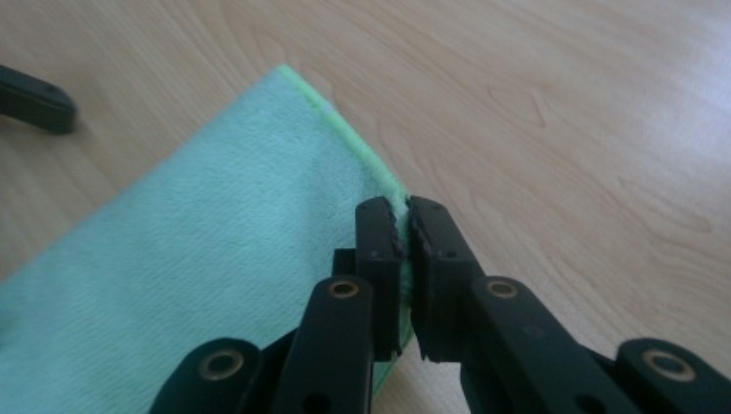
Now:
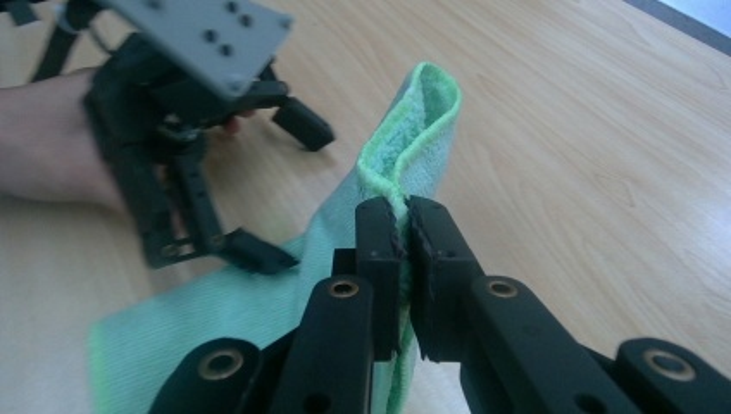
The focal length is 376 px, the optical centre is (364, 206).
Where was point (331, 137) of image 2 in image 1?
[72, 106]
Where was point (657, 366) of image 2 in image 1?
on the gripper
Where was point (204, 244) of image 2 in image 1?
moved
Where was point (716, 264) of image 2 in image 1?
[663, 192]
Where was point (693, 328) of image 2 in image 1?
[637, 301]
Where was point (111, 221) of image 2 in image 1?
out of view
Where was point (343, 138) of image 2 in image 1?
[114, 106]
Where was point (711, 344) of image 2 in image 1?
[663, 321]
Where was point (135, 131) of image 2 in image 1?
out of view
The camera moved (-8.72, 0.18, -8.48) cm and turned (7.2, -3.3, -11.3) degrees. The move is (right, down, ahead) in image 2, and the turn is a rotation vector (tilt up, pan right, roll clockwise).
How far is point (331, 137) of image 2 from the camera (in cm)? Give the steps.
In image 1: (72, 106)
Lens distortion: small
Without the rotation = (72, 106) rotated by (-7.2, 3.3, 11.3) degrees = (132, 109)
Parallax in x = 132 − 331 = -199 px
Pixels from centre = 132 − 364 = -232 px
Depth = (focal length × move right − pixels from centre × move ahead) / parallax = (376 × (-8.72) − (-232) × (-8.48)) / (-199) = (-3278.72 − 1967.36) / (-199) = -5246.08 / (-199) = 26.4 cm
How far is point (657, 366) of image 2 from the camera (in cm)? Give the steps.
In image 1: it moves with the camera, so can't triangulate
Estimated depth ≈ 5.3 cm
